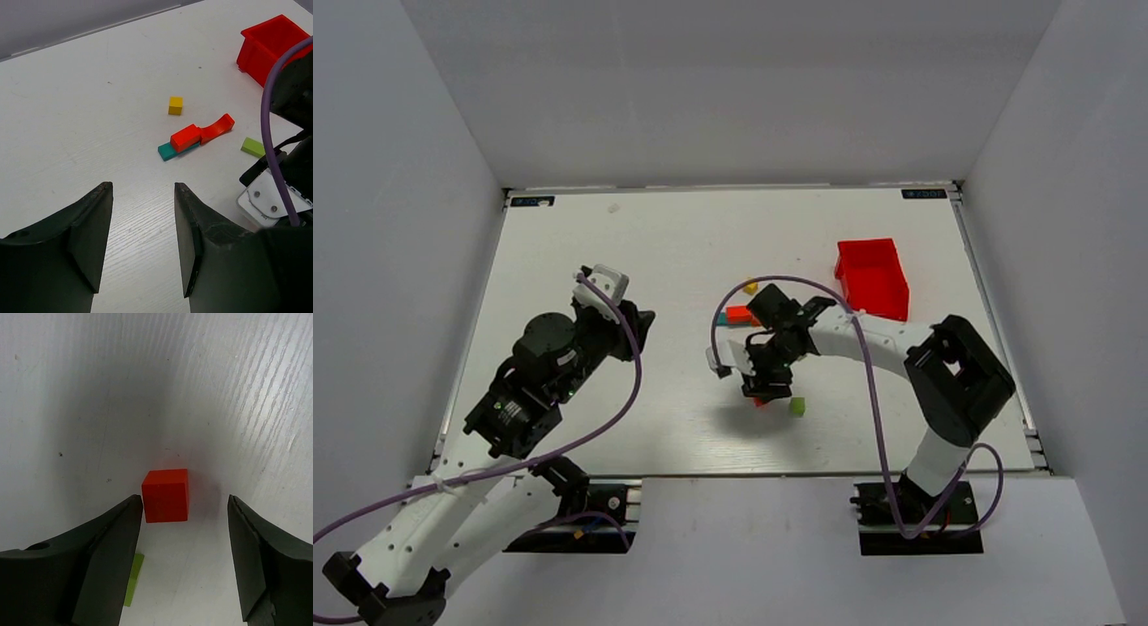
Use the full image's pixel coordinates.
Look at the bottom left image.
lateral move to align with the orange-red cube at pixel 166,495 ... left by 1 centimetre
